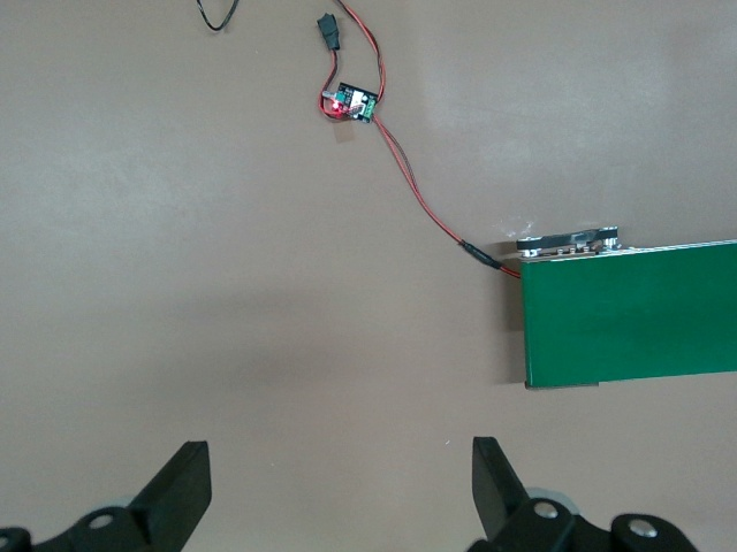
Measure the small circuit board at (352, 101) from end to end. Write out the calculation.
Real span ≈ 5.0 cm
Opposite edges: (334, 96), (374, 109)
Span in the image = sqrt((374 - 334)^2 + (109 - 96)^2) = 42 px
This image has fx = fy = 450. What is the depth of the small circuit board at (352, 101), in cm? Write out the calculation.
Distance = focal length * real span / span in the image = 450 * 5.0 / 42 = 53.6 cm
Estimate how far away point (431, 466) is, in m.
0.622
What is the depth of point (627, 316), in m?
0.499
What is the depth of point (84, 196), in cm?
58.4
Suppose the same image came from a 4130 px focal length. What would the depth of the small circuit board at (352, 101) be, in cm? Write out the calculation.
Distance = focal length * real span / span in the image = 4130 * 5.0 / 42 = 491.7 cm
